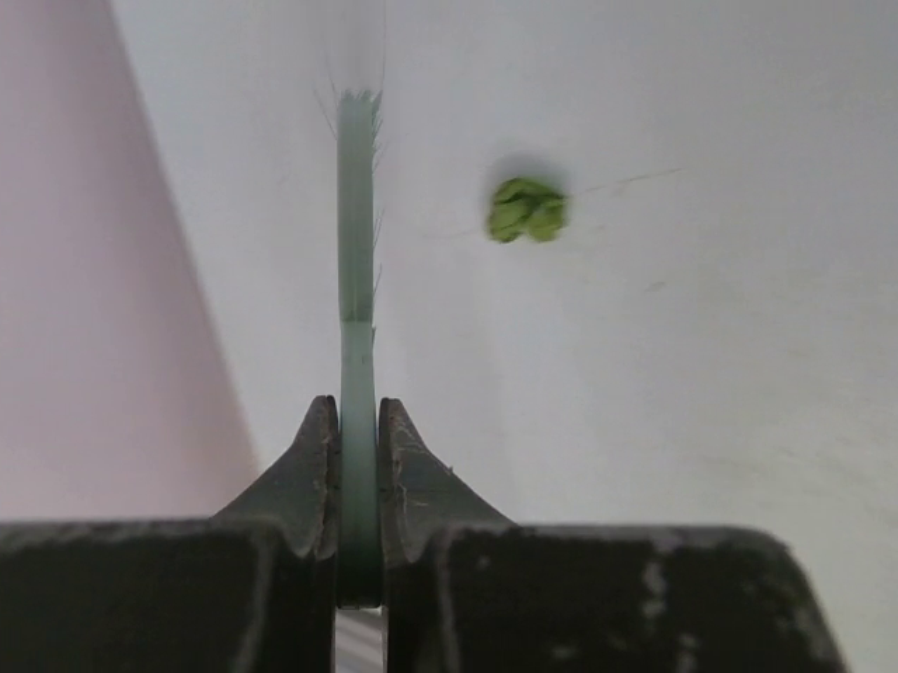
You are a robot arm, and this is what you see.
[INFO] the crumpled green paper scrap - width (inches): 1.6
